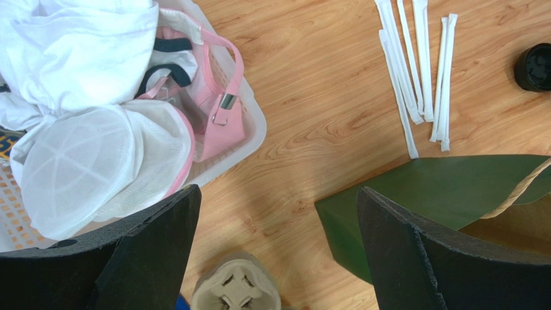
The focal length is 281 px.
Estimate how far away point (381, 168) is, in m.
0.493
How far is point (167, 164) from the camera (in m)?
0.329
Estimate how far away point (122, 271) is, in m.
0.076
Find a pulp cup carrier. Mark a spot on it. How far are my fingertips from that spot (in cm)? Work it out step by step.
Where the fingertips would meet: at (278, 193), depth ≈ 14.9 cm
Pulp cup carrier: at (236, 287), depth ≈ 40.6 cm
Forward = object depth - fingertip depth = 40.6 - 14.9 = 25.7 cm
Right of the fingertips ≈ -6.2 cm
Down from the fingertips ≈ 17.1 cm
Distance = √(forward² + right² + down²) = √(25.7² + (-6.2)² + 17.1²) = 31.5 cm
